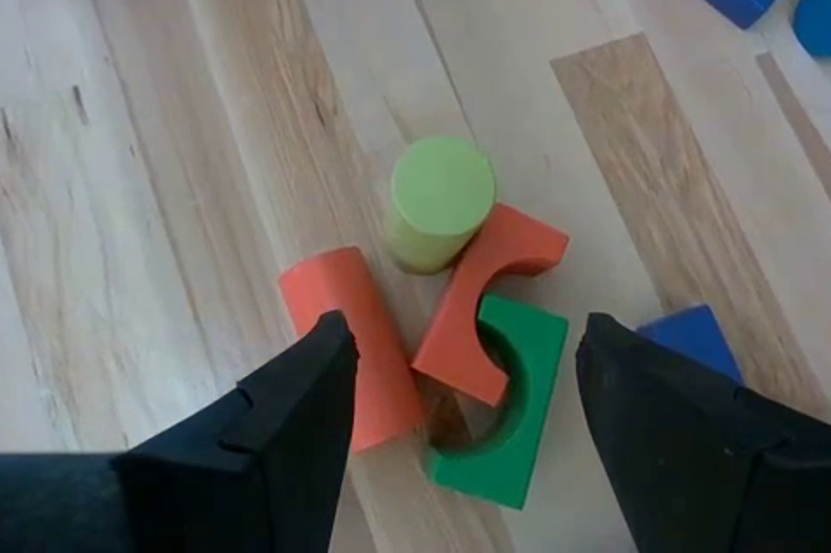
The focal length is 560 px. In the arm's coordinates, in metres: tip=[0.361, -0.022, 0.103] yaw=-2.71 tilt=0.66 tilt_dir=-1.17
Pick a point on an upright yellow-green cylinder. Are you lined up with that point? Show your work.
Upright yellow-green cylinder: at (434, 198)
Spot straight below the gripper: (442, 373)
Gap right in the picture ≈ -0.004 m
Gap up in the picture ≈ 0.045 m
Picture right, in the arm's axes = (cos(yaw), sin(yaw)) = (cos(-2.71), sin(-2.71)) = (-0.908, -0.418)
Picture up, in the arm's axes = (-sin(yaw), cos(yaw)) = (0.418, -0.908)
Move = gap right × picture right + gap up × picture up = -0.004 × (-0.908, -0.418) + 0.045 × (0.418, -0.908) = (0.022, -0.039) m
New position = tip + move = (0.361, -0.022) + (0.022, -0.039) = (0.383, -0.061) m
Length of the move = √(0.022² + (-0.039)²) = 0.045 m
Lined up (within 0.02 m)? 0.045 ≥ 0.02, so no
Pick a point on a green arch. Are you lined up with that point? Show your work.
Green arch: at (521, 406)
Spot straight below the gripper: (442, 373)
Gap right in the picture ≈ 0.025 m
Gap up in the picture ≈ -0.009 m
Picture right, in the arm's axes = (cos(yaw), sin(yaw)) = (cos(-2.71), sin(-2.71)) = (-0.908, -0.418)
Picture up, in the arm's axes = (-sin(yaw), cos(yaw)) = (0.418, -0.908)
Move = gap right × picture right + gap up × picture up = 0.025 × (-0.908, -0.418) + (-0.009) × (0.418, -0.908) = (-0.026, -0.002) m
New position = tip + move = (0.361, -0.022) + (-0.026, -0.002) = (0.335, -0.024) m
Length of the move = √((-0.026)² + (-0.002)²) = 0.026 m
Lined up (within 0.02 m)? 0.026 ≥ 0.02, so no
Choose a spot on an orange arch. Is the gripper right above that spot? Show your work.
Orange arch: at (498, 276)
Spot straight below the gripper: (442, 373)
Gap right in the picture ≈ 0.021 m
Gap up in the picture ≈ 0.033 m
Picture right, in the arm's axes = (cos(yaw), sin(yaw)) = (cos(-2.71), sin(-2.71)) = (-0.908, -0.418)
Picture up, in the arm's axes = (-sin(yaw), cos(yaw)) = (0.418, -0.908)
Move = gap right × picture right + gap up × picture up = 0.021 × (-0.908, -0.418) + 0.033 × (0.418, -0.908) = (-0.005, -0.039) m
New position = tip + move = (0.361, -0.022) + (-0.005, -0.039) = (0.356, -0.061) m
Length of the move = √((-0.005)² + (-0.039)²) = 0.039 m
Lined up (within 0.02 m)? 0.039 ≥ 0.02, so no
